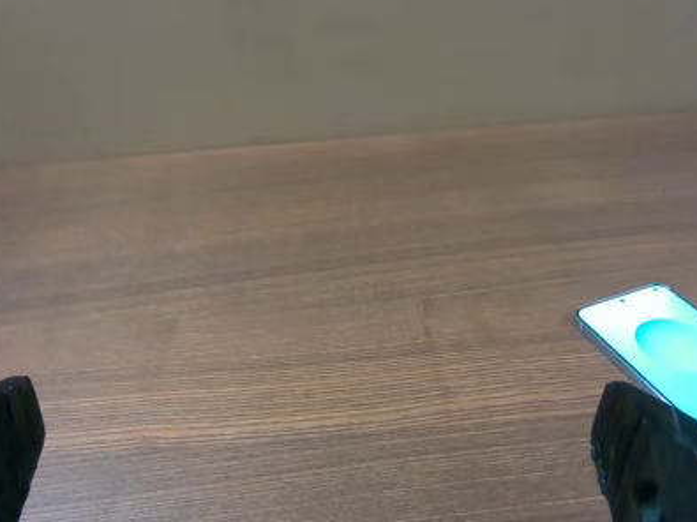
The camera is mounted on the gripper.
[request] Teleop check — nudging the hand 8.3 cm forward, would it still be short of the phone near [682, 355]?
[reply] Yes
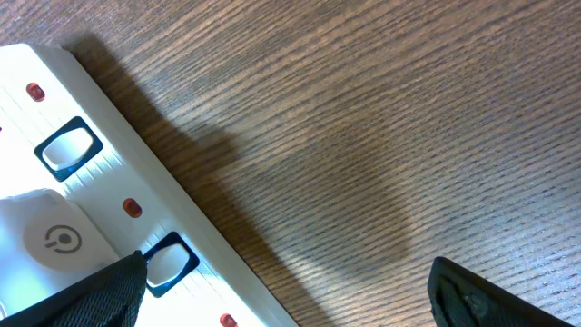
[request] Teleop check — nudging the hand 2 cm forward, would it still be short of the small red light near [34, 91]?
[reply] Yes
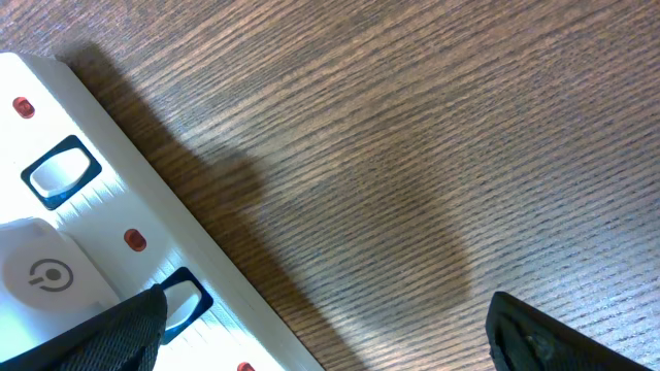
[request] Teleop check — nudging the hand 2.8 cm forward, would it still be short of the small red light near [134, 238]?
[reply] No
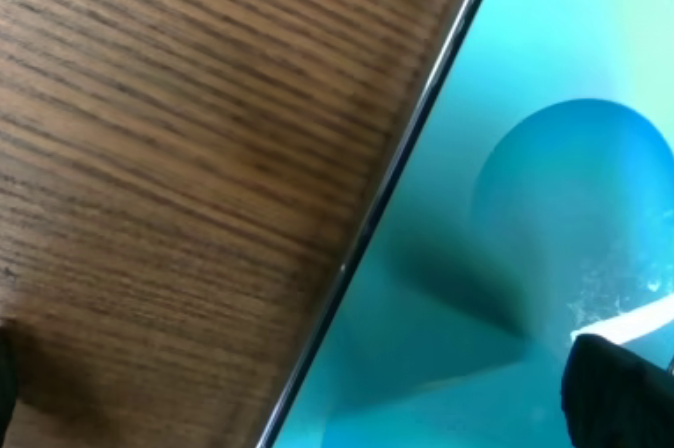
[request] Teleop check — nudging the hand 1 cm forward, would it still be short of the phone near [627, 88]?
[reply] Yes
